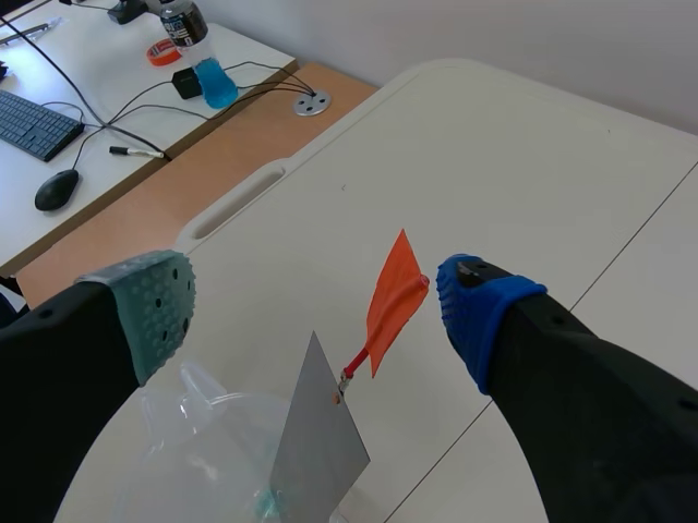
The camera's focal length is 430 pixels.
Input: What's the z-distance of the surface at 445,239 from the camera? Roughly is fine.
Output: roughly 0.32 m
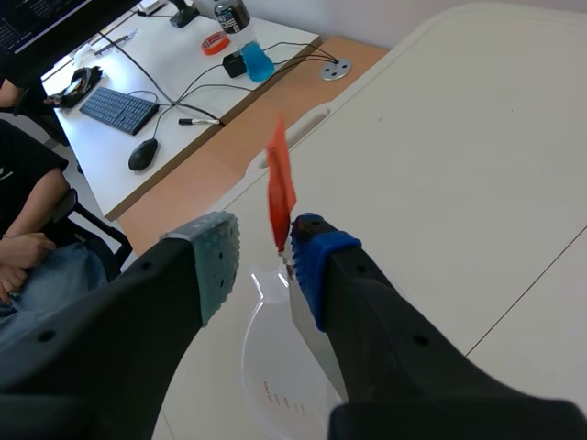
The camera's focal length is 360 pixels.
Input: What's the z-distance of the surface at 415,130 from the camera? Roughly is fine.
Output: roughly 0.35 m
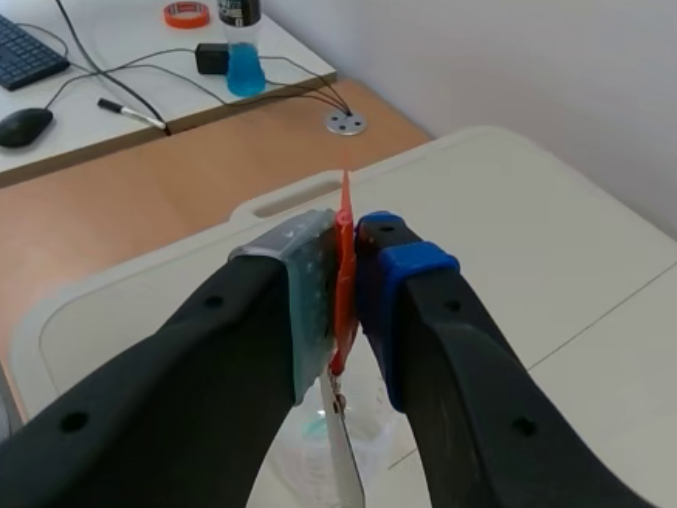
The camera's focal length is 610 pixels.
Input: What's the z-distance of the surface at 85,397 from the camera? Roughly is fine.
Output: roughly 0.07 m
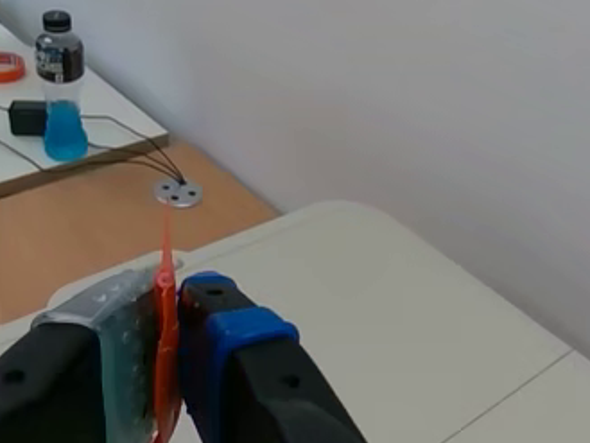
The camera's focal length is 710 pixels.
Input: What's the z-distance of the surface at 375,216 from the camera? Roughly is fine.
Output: roughly 0.72 m
